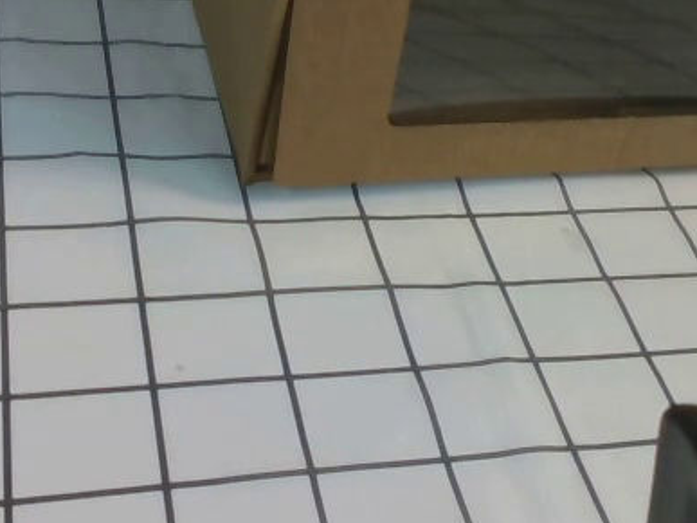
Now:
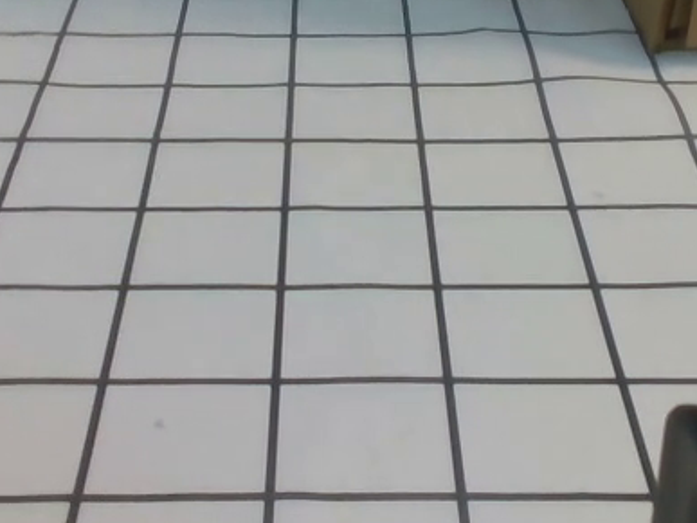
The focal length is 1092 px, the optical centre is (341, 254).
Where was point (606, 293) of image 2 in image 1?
[176, 494]
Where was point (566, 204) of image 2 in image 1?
[148, 383]
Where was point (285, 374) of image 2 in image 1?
out of view
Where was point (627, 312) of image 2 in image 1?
[196, 512]
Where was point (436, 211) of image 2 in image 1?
[15, 401]
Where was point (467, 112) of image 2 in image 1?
[56, 265]
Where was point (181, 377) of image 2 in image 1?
out of view
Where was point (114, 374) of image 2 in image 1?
out of view
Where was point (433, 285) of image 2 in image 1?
[5, 500]
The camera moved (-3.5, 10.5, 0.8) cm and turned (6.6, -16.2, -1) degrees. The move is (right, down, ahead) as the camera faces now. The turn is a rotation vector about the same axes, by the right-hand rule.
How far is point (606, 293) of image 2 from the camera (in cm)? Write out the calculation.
Match in image 1: (176, 494)
Lens distortion: small
Without the rotation = (176, 494) rotated by (-6.6, 16.2, 1) degrees = (481, 629)
Parallax in y = 629 − 293 = 336 px
Pixels from centre = 629 − 254 = 375 px
Depth = (focal length × move down − pixels from centre × move ahead) / parallax = (1092 × 10.5 − 375 × 0.8) / 336 = (11466 − 300) / 336 = 11166 / 336 = 33.2 cm
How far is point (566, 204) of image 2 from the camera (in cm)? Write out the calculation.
Match in image 1: (148, 383)
Lens distortion: small
Without the rotation = (148, 383) rotated by (-6.6, 16.2, 1) degrees = (455, 511)
Parallax in y = 511 − 204 = 307 px
Pixels from centre = 511 − 254 = 257 px
Depth = (focal length × move down − pixels from centre × move ahead) / parallax = (1092 × 10.5 − 257 × 0.8) / 307 = (11466 − 205.6) / 307 = 11260.4 / 307 = 36.7 cm
